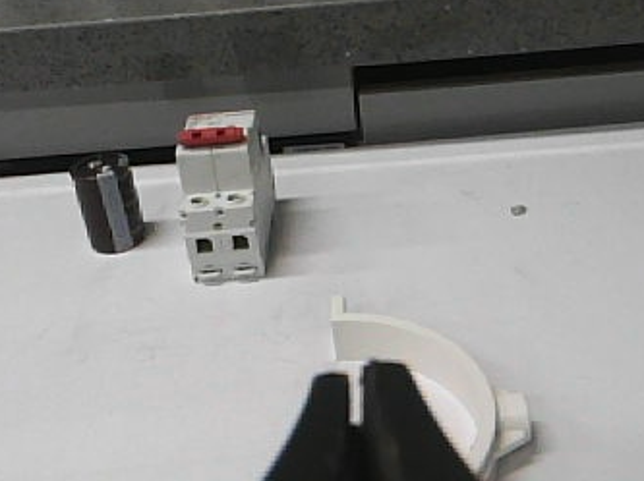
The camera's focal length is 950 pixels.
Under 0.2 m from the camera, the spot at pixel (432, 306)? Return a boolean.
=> False
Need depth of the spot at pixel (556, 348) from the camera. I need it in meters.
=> About 0.398 m
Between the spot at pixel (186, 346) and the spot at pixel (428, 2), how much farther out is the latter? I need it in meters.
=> About 0.096 m
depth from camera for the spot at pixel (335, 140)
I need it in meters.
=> About 0.584 m
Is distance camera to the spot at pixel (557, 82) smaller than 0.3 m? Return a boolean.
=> False
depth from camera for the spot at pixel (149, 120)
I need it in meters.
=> About 0.582 m
